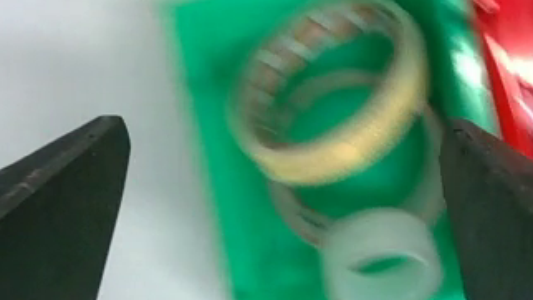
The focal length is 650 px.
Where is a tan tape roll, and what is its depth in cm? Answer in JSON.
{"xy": [331, 24], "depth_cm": 32.3}
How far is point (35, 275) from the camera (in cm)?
10.2
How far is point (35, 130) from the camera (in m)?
0.347
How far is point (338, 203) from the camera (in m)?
0.338
